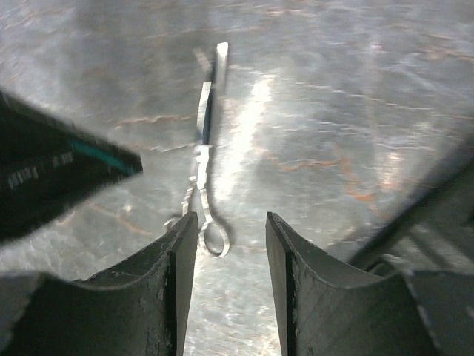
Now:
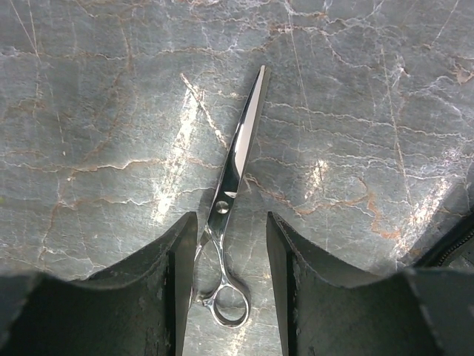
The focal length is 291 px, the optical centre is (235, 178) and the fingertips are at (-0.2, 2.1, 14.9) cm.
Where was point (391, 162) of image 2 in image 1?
[365, 131]
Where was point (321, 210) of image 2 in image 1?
[302, 168]
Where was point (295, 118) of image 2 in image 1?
[280, 87]
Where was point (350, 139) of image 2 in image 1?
[328, 108]
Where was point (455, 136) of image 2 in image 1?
[425, 110]
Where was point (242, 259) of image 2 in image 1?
[225, 202]
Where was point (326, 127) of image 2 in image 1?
[307, 96]
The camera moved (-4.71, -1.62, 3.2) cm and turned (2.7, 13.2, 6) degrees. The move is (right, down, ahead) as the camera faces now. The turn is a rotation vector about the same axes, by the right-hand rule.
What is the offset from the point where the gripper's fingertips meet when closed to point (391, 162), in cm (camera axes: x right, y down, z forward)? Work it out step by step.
In image 1: (365, 131)
Lens distortion: small
Without the rotation = (365, 131) rotated by (-2.7, -13.2, -6) degrees = (286, 139)
Disparity in x = 286 - 391 = -105 px
Pixels from centre = 286 - 235 = 51 px
Depth = (focal length × move right - pixels from centre × move ahead) / disparity = (291 × (-4.71) - 51 × 3.2) / (-105) = (-1370.61 - 163.2) / (-105) = -1533.81 / (-105) = 14.6 cm
Right of the camera = (x - centre x) × depth / focal length = (391 - 235) × 14.6 / 291 = 7.8 cm
Down from the camera = (y - centre y) × depth / focal length = (162 - 178) × 14.6 / 291 = -0.8 cm
Offset = (right, down, depth) - fingertips = (7.8, -0.8, 14.6) - (-0.2, 2.1, 14.9) = (8.0, -2.9, -0.3) cm
Between the fingers? no
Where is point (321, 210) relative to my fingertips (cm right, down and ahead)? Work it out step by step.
In image 1: (302, 168)
Lens distortion: small
Without the rotation = (302, 168) rotated by (-2.7, -13.2, -6) degrees = (233, 179)
Disparity in x = 233 - 321 = -88 px
Pixels from centre = 233 - 235 = -2 px
Depth = (focal length × move right - pixels from centre × move ahead) / disparity = (291 × (-4.71) - (-2) × 3.2) / (-88) = (-1370.61 - (-6.4)) / (-88) = -1364.21 / (-88) = 15.5 cm
Right of the camera = (x - centre x) × depth / focal length = (321 - 235) × 15.5 / 291 = 4.6 cm
Down from the camera = (y - centre y) × depth / focal length = (210 - 178) × 15.5 / 291 = 1.7 cm
Offset = (right, down, depth) - fingertips = (4.6, 1.7, 15.5) - (-0.2, 2.1, 14.9) = (4.8, -0.4, 0.6) cm
Between the fingers? maybe
